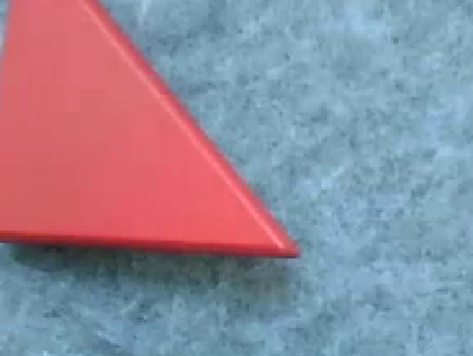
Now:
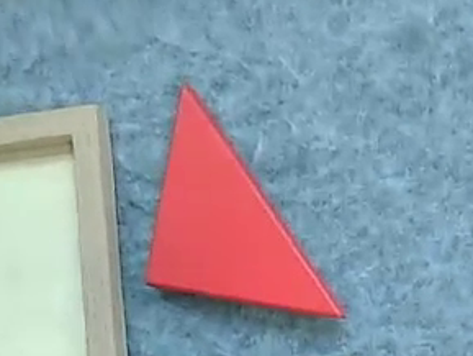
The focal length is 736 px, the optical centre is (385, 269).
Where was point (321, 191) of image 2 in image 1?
[250, 60]
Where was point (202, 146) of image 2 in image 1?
[51, 5]
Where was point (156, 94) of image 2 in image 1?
out of view
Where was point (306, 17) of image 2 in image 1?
out of view
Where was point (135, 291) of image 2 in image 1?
out of view
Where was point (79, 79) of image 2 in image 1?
out of view
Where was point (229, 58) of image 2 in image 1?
out of view
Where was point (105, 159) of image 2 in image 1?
out of view
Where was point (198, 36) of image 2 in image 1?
out of view
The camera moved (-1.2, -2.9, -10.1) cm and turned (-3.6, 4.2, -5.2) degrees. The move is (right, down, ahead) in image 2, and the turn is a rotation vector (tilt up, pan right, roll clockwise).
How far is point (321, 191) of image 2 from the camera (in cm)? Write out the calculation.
Same point in image 1: (250, 60)
Lens distortion: small
With the camera's turn undone = (250, 60) rotated by (3.6, -4.2, 5.2) degrees = (213, -9)
Parallax in y = -9 - 191 = -200 px
Pixels from centre = -9 - 269 = -278 px
Depth = (focal length · move down - pixels from centre · move ahead) / parallax = (736 · (-2.9) - (-278) · (-10.1)) / (-200) = (-2134.4 - 2807.8) / (-200) = -4942.2 / (-200) = 24.7 cm
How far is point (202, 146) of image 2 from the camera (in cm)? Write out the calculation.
Same point in image 1: (51, 5)
Lens distortion: small
With the camera's turn undone = (51, 5) rotated by (3.6, -4.2, 5.2) degrees = (3, -93)
Parallax in y = -93 - 146 = -239 px
Pixels from centre = -93 - 269 = -362 px
Depth = (focal length · move down - pixels from centre · move ahead) / parallax = (736 · (-2.9) - (-362) · (-10.1)) / (-239) = (-2134.4 - 3656.2) / (-239) = -5790.6 / (-239) = 24.2 cm
